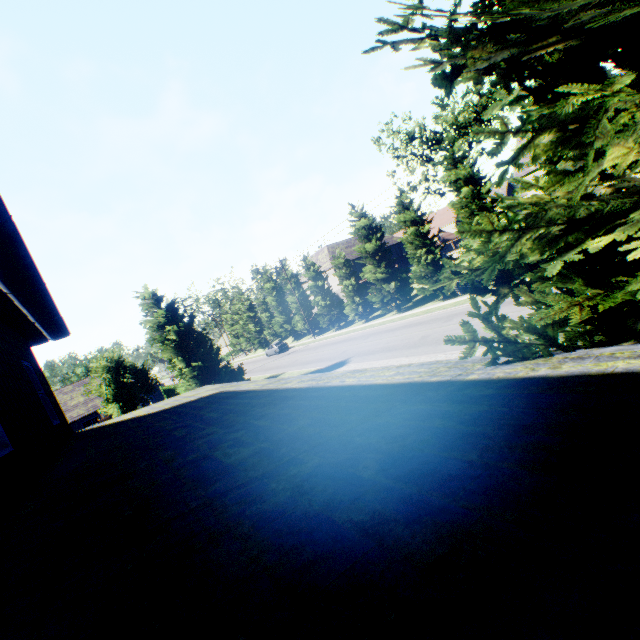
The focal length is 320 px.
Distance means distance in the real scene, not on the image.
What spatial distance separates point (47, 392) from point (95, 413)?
3734cm

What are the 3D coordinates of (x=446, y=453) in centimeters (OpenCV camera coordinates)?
(72, 76, 183)

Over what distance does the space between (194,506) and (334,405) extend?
6.79 ft

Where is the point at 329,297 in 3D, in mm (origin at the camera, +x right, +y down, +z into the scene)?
(1280, -3032, 43125)

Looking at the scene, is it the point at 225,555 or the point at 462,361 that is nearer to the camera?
the point at 225,555

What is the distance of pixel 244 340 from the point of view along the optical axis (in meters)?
63.7

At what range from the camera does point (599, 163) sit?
2.59 m

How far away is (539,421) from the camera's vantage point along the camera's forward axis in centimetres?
192

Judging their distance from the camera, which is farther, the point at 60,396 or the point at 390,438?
the point at 60,396

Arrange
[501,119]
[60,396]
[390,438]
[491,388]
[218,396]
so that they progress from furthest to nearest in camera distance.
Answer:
[60,396]
[218,396]
[501,119]
[491,388]
[390,438]

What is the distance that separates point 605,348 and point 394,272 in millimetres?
31215

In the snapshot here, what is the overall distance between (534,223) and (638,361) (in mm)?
1732

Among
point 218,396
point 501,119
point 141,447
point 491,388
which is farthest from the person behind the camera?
point 218,396

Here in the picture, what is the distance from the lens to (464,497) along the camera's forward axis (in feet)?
4.50

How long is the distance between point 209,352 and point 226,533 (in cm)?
2271

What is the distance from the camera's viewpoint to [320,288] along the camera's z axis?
1639 inches

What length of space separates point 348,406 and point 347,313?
1377 inches

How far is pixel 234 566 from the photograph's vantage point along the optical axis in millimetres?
1319

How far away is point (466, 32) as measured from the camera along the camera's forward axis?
9.37 feet

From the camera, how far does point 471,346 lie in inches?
143

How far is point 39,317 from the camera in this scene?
7.36m

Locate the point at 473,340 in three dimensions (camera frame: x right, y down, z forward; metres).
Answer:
(1.75, 0.23, 3.65)
